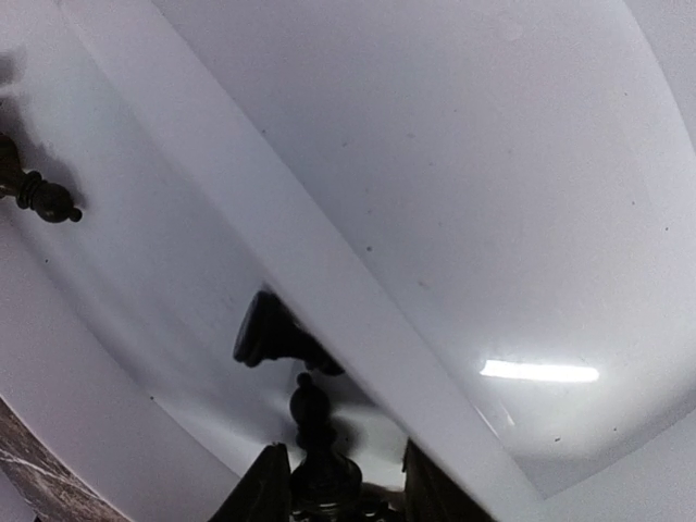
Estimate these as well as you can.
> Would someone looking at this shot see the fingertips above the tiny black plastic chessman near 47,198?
no
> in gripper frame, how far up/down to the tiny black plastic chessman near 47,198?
7.2 cm up
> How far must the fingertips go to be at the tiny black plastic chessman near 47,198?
10.4 cm
